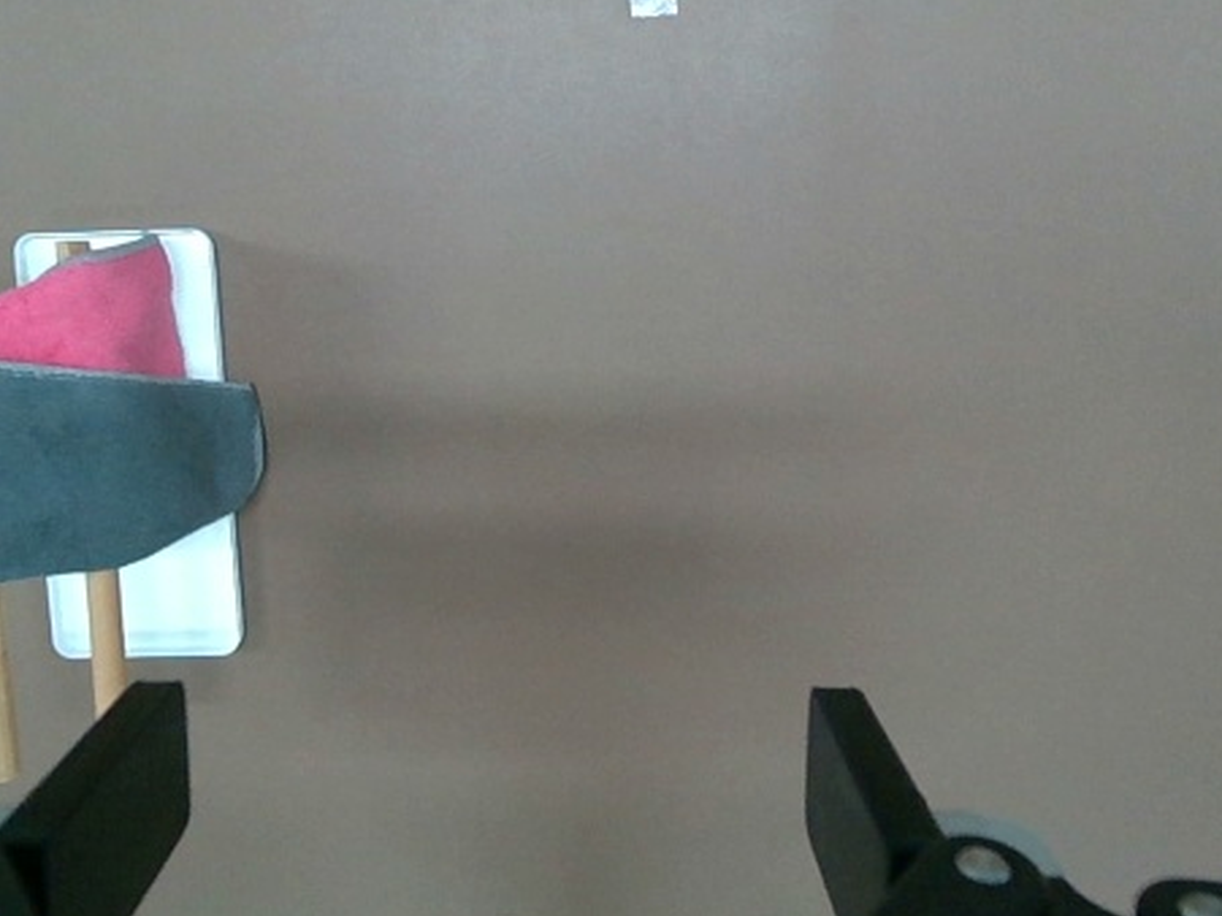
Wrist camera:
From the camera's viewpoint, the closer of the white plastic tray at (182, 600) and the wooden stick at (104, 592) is the wooden stick.
